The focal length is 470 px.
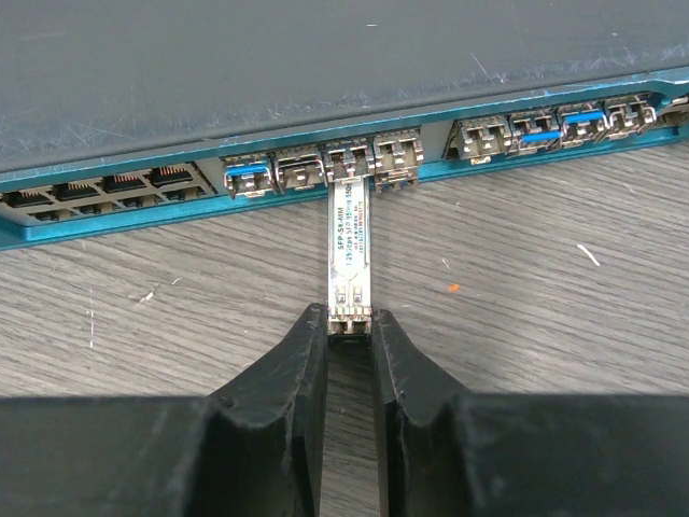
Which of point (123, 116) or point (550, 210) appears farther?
point (550, 210)

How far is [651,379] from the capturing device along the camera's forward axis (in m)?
0.144

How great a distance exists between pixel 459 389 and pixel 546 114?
8.9 centimetres

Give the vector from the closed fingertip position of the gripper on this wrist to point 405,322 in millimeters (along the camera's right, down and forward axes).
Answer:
(18, 1, 2)

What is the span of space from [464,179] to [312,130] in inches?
2.59

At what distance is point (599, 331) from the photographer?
14.8cm

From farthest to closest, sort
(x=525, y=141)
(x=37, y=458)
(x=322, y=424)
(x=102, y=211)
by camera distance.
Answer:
(x=102, y=211), (x=525, y=141), (x=322, y=424), (x=37, y=458)

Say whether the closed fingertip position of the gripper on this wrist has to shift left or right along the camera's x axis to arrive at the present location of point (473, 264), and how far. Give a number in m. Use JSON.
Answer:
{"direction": "right", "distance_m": 0.041}

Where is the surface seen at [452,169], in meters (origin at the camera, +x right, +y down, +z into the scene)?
(0.037, -0.030, 0.157)

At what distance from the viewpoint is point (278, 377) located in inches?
3.53

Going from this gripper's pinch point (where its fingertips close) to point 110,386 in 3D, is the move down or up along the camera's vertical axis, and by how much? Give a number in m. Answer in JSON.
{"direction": "down", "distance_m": 0.021}

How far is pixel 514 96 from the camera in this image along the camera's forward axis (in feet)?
0.399

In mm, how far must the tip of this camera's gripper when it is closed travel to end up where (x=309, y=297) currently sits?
16

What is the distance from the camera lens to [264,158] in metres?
0.131

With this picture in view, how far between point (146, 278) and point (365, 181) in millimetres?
80

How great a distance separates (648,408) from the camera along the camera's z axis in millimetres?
33

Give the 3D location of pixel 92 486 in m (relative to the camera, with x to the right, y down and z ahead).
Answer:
(-0.017, 0.015, 0.031)

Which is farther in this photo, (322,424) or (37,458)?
(322,424)

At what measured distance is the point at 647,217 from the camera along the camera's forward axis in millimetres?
157

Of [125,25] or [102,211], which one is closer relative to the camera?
[125,25]

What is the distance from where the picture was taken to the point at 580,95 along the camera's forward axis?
0.123m

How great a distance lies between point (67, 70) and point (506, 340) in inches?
5.94

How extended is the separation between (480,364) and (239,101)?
0.106 meters

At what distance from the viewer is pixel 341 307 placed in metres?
0.142

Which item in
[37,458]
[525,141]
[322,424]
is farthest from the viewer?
[525,141]

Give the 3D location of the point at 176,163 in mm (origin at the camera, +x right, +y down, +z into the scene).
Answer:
(-44, -25, 125)

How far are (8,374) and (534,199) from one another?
184 millimetres
